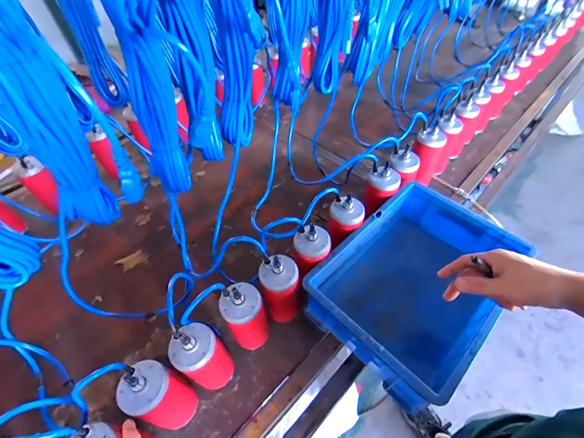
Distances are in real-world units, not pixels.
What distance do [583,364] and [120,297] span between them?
1.735 meters

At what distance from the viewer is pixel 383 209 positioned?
69.2 centimetres

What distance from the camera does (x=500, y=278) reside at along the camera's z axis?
0.428 meters

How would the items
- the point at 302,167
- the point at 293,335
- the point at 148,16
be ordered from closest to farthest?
1. the point at 148,16
2. the point at 293,335
3. the point at 302,167

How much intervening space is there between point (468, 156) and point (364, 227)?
639mm

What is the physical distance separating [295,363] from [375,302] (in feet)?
0.720

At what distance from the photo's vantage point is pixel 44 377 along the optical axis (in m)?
0.530

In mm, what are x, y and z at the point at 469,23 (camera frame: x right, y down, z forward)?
(974, -1074, 1660)

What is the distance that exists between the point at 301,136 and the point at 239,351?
0.744 metres

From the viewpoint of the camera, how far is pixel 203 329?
51.5 centimetres

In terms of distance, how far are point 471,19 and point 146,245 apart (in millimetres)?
1942

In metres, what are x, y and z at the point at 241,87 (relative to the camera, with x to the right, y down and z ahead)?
(-0.084, -0.217, 0.500)

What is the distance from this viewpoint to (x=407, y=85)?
4.147 ft

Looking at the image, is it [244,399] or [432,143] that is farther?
[432,143]

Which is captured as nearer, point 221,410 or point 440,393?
point 440,393

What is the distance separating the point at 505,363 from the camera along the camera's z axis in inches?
50.96

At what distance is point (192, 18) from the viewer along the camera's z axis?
39.0cm

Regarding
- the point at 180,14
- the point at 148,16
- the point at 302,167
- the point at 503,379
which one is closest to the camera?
the point at 148,16

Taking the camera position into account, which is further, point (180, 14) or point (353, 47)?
point (353, 47)

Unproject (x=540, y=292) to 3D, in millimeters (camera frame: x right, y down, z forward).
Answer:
(330, 97, 402)

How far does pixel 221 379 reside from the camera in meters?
0.609

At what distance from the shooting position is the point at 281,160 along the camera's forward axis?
100.2cm

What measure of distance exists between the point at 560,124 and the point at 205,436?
274.3 cm
